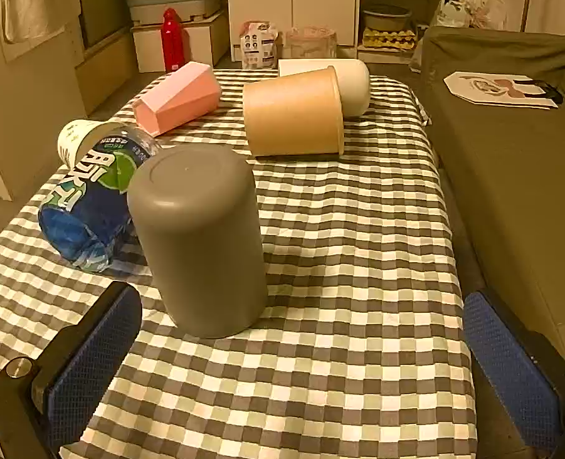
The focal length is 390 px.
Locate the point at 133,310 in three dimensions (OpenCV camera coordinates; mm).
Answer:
(-43, 24, 104)

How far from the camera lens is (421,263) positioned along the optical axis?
26.8 centimetres

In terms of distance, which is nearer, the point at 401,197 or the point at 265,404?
the point at 265,404

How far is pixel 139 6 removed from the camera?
1764 millimetres

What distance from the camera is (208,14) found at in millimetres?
1820

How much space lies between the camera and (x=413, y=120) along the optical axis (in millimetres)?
433

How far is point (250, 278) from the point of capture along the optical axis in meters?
0.217

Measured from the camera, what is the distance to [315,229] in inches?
11.92

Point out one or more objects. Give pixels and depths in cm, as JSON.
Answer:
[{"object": "grey sofa", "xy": [534, 203], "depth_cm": 60.9}, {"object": "checkered table", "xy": [336, 381], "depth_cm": 20.7}, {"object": "white leaf-print paper cup", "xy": [79, 140], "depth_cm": 30.0}, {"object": "grey cup", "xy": [201, 240], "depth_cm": 18.2}, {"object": "blue plastic cup", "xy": [91, 202], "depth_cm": 24.3}, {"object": "pink faceted cup", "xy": [179, 99], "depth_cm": 40.5}]

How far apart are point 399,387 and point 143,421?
14.3 centimetres

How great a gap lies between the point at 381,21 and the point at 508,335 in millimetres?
2186

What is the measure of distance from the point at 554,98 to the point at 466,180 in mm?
528

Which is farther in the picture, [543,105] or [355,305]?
[543,105]

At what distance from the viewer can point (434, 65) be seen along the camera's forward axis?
106.4 cm

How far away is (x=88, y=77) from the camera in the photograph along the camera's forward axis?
158.0 centimetres

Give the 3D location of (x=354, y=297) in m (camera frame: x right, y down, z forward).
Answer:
(0.047, 0.045, 0.249)

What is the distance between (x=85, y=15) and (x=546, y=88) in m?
1.962

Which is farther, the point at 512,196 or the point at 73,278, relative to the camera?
the point at 512,196
